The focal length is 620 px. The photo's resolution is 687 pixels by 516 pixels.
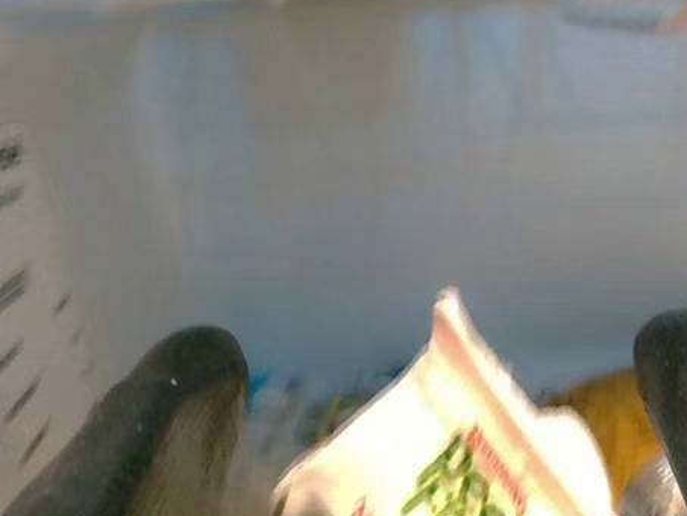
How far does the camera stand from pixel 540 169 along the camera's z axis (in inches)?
10.33

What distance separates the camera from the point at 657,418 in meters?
0.092

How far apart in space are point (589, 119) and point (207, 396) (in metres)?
0.227

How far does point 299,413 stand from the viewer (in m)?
0.251

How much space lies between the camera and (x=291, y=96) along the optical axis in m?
0.249

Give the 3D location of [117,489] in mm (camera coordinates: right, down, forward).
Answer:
(-22, 23, 61)

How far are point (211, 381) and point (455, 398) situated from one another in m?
0.063

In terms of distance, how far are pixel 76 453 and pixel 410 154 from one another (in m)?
0.211

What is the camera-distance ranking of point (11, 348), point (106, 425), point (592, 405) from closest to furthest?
point (106, 425) < point (11, 348) < point (592, 405)

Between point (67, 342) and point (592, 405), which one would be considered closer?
point (67, 342)

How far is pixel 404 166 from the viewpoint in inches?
10.21

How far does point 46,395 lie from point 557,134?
21.2 cm

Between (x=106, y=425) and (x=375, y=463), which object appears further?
(x=375, y=463)

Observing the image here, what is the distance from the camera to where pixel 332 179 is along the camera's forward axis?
0.852ft

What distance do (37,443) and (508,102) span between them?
0.206m

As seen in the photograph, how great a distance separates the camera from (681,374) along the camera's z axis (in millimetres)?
82

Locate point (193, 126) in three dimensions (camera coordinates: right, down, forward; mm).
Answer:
(-59, -51, 251)

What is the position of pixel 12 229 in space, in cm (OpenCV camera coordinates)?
(-7.5, -0.6, 14.7)

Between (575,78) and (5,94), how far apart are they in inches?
8.03

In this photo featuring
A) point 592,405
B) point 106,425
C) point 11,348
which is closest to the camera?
point 106,425

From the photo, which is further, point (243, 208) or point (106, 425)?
point (243, 208)

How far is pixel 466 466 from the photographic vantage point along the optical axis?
0.129 metres

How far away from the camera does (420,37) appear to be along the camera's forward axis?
0.801 ft
